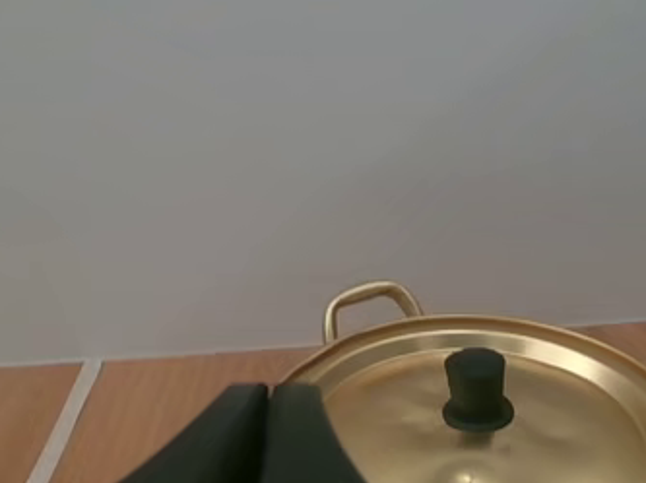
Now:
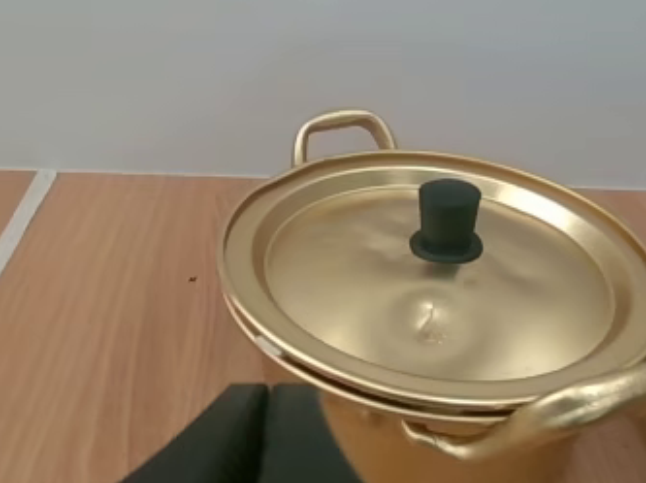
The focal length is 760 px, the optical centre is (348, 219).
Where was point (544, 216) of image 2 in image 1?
[574, 368]
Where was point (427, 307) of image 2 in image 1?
[466, 480]
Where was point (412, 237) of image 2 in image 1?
[444, 407]
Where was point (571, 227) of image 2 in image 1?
[601, 379]
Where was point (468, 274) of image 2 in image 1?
[502, 441]
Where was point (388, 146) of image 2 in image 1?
[415, 313]
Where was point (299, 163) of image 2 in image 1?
[330, 340]
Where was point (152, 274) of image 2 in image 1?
hidden
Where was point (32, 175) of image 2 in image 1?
[78, 366]
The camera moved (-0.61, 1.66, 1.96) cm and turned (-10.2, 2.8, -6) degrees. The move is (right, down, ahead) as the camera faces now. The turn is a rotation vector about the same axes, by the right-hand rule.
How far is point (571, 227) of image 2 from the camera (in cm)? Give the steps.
Match in image 1: (601, 379)
Lens distortion: small
With the camera's turn undone = (601, 379) rotated by (10.2, -2.8, 6) degrees = (545, 263)
Disparity in y = 263 - 227 = 36 px
Pixels from centre = 263 - 219 = 44 px
Depth = (focal length · move down - pixels from centre · move ahead) / disparity = (760 · 1.66 - 44 · 1.96) / 36 = (1261.6 - 86.24) / 36 = 1175.36 / 36 = 32.6 cm
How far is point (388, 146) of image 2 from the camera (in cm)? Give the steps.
Match in image 1: (415, 313)
Lens distortion: small
With the camera's turn undone = (415, 313) rotated by (10.2, -2.8, 6) degrees = (374, 182)
Disparity in y = 182 - 146 = 36 px
Pixels from centre = 182 - 219 = -37 px
Depth = (focal length · move down - pixels from centre · move ahead) / disparity = (760 · 1.66 - (-37) · 1.96) / 36 = (1261.6 - (-72.52)) / 36 = 1334.12 / 36 = 37.1 cm
